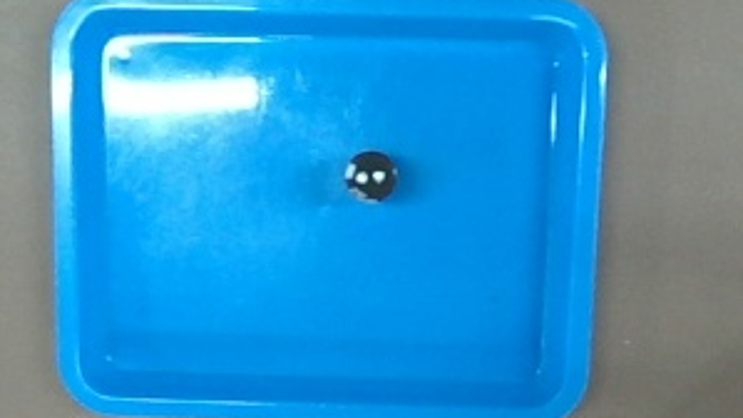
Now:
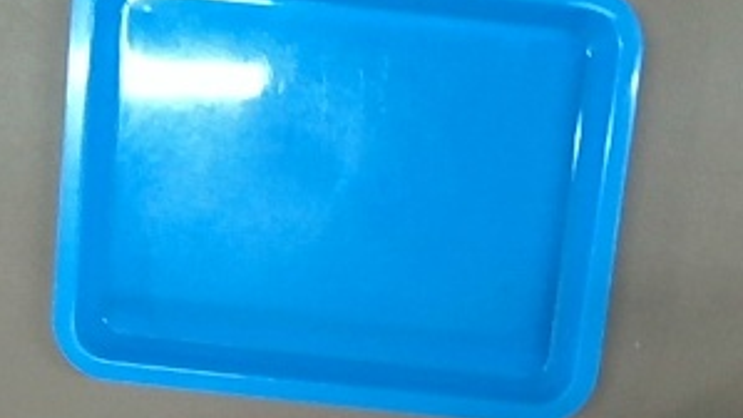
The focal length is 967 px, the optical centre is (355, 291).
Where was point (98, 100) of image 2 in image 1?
[84, 148]
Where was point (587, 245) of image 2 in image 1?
[569, 250]
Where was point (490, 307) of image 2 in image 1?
[480, 316]
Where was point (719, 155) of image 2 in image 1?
[692, 152]
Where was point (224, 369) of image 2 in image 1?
[227, 397]
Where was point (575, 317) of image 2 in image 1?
[562, 321]
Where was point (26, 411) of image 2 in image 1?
out of view
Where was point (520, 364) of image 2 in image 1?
[514, 370]
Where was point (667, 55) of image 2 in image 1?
[634, 59]
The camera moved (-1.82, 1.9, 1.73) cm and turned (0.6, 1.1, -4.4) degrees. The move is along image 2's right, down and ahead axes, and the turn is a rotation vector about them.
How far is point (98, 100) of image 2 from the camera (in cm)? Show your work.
Match in image 1: (84, 148)
Lens distortion: small
Without the rotation = (84, 148) rotated by (-0.6, -1.1, 4.4) degrees = (76, 136)
Shift in y = 136 − 100 = 36 px
Pixels from centre = 136 − 291 = -155 px
Depth = (focal length × move down − pixels from centre × move ahead) ÷ shift = (967 × 1.9 − (-155) × 1.73) ÷ 36 = (1837.3 − (-268.15)) ÷ 36 = 2105.45 ÷ 36 = 58.5 cm
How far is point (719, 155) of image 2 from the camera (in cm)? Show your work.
Match in image 1: (692, 152)
Lens distortion: small
Without the rotation = (692, 152) rotated by (-0.6, -1.1, 4.4) degrees = (680, 189)
Shift in x = 680 − 719 = -39 px
Pixels from centre = 680 − 355 = 325 px
Depth = (focal length × move right − pixels from centre × move ahead) ÷ shift = (967 × (-1.82) − 325 × 1.73) ÷ (-39) = (-1759.94 − 562.25) ÷ (-39) = -2322.19 ÷ (-39) = 59.5 cm
